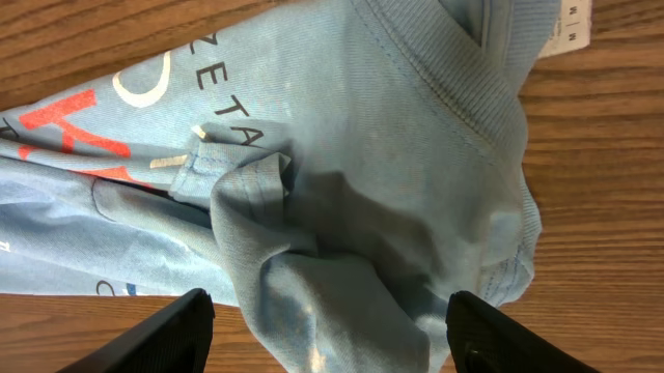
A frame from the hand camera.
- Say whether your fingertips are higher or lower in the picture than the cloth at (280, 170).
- In the picture, the fingertips appear lower than the cloth at (280, 170).
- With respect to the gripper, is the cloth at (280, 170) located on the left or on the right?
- From the hand's current position, the cloth at (280, 170) is to the left.
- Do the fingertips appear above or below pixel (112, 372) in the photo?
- In the photo, the fingertips are above pixel (112, 372).
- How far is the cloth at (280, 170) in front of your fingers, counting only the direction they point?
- The fingertips would draw level with the cloth at (280, 170) after a forward move of 2.1in.
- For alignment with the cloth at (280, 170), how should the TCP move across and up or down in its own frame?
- To line the gripper up with the cloth at (280, 170) in its own frame, it should move 0.8in to the left and 0.8in up.
